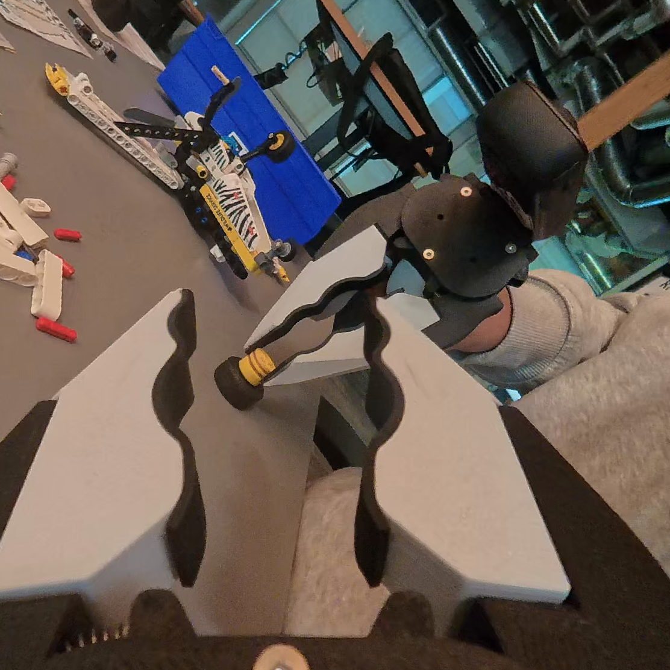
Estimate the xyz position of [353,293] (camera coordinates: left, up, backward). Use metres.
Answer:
(-0.009, 0.025, -0.303)

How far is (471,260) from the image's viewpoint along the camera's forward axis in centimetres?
26.9

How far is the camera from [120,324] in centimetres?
22.2

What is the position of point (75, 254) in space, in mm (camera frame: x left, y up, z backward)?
(127, 38, -225)

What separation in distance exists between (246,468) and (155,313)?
0.470ft

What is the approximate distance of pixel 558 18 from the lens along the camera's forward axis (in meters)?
4.245

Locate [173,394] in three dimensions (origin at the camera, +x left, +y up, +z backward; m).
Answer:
(0.034, -0.012, -0.096)

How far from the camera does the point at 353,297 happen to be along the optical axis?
318 mm

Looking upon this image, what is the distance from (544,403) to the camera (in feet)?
1.106

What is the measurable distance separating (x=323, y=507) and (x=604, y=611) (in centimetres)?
21.0

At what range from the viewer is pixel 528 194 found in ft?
0.680

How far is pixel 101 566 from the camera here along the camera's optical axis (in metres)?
0.060

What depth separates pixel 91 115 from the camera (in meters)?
0.332

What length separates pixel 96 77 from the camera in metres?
0.431
